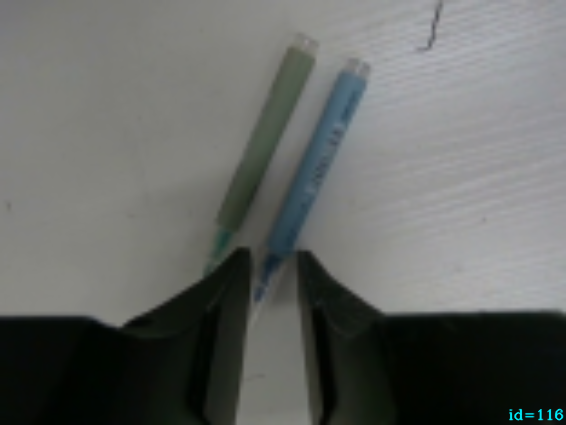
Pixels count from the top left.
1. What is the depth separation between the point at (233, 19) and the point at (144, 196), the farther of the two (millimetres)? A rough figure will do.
22 mm.
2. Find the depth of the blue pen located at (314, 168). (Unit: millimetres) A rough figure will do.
138 mm.
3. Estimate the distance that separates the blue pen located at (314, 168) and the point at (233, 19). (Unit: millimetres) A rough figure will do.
65 mm.
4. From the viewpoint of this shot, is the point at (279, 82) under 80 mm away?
No.
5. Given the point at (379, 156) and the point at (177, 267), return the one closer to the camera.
The point at (379, 156).
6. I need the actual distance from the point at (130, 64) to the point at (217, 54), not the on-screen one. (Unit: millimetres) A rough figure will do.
37 mm.
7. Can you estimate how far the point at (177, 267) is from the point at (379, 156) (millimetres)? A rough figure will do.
102 mm.
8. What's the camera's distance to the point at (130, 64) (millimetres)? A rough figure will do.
141 mm.
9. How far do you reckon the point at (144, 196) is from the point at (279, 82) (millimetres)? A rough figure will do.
77 mm.
